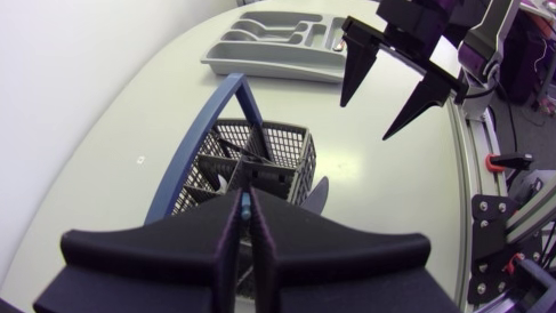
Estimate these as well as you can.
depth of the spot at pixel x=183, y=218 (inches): 2.6
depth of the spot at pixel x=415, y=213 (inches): 14.0
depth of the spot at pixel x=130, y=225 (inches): 16.1
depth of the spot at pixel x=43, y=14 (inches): 14.5
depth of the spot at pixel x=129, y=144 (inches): 21.0
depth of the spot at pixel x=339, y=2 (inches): 31.1
